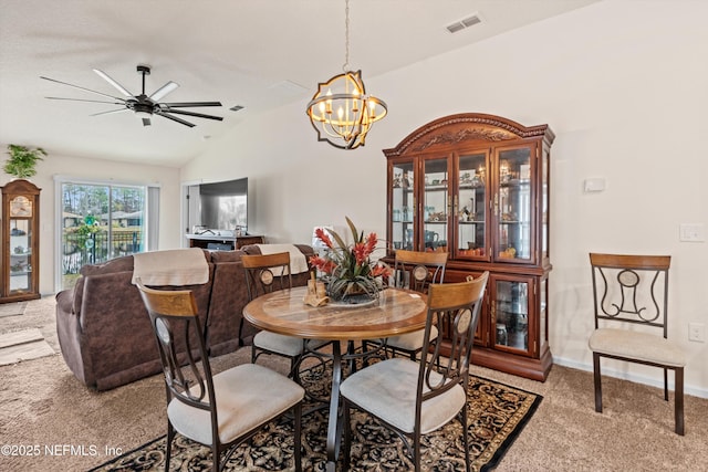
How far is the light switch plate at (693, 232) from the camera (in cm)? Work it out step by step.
Endpoints: (679, 232), (705, 232)
True span ~ 18.9 cm
Span in pixels = 705 - 679 = 26 px
Focal length ~ 350 px
Distance = focal length * true span / span in pixels = 350 * 18.9 / 26 = 254.4 cm
